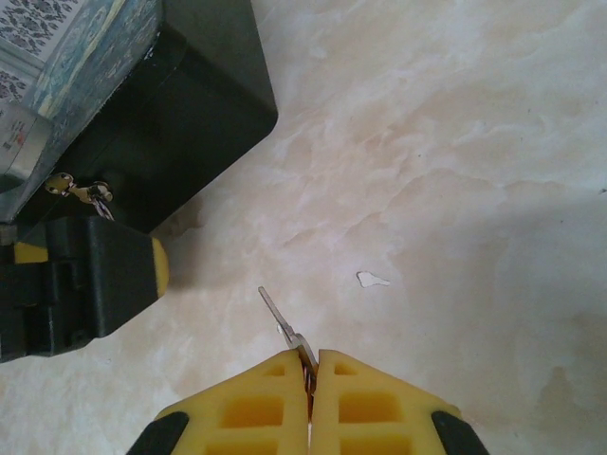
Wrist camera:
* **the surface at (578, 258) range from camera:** 11.8 cm
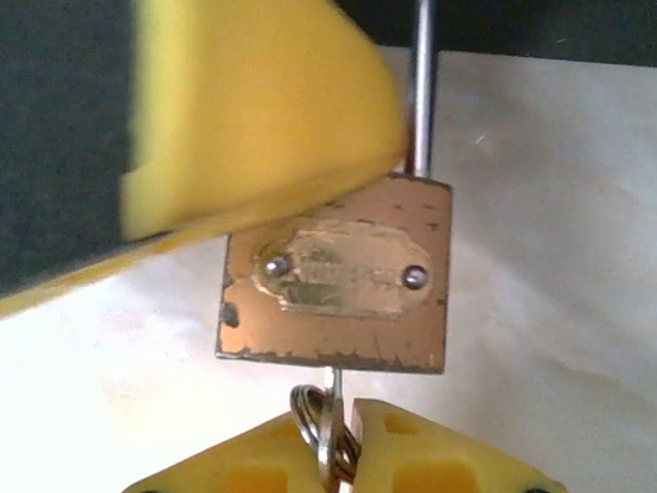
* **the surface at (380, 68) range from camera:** 6.9 cm
